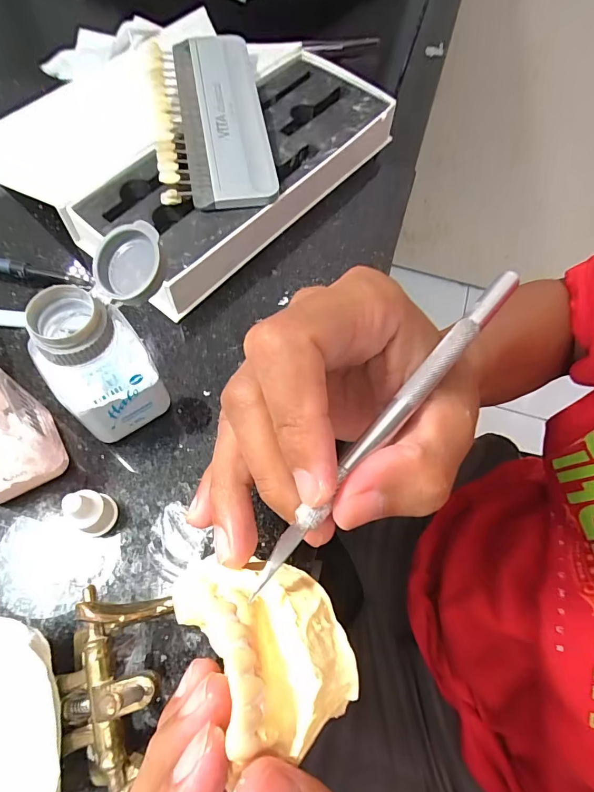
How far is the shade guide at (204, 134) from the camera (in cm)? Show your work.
Endpoints: (212, 35), (212, 211)
Physical size ≈ 10.9 cm
Size in pixels = 211 − 35 = 176 px
Focal length ≈ 400 px
Depth = focal length × physical size / size in pixels = 400 × 10.9 / 176 = 24.8 cm
